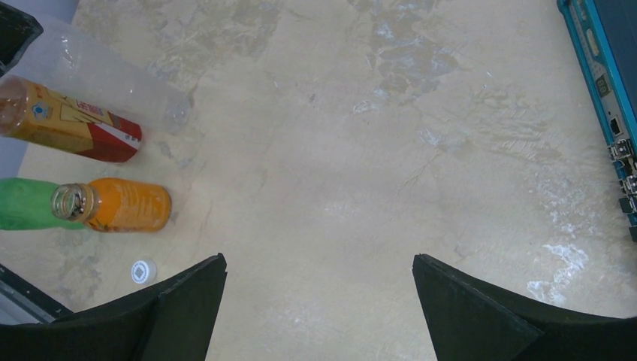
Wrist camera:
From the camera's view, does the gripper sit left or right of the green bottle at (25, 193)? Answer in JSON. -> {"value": "right"}
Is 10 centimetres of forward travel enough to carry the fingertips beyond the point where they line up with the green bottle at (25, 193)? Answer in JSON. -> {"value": false}
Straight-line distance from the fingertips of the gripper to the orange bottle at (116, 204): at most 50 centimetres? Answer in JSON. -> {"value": true}
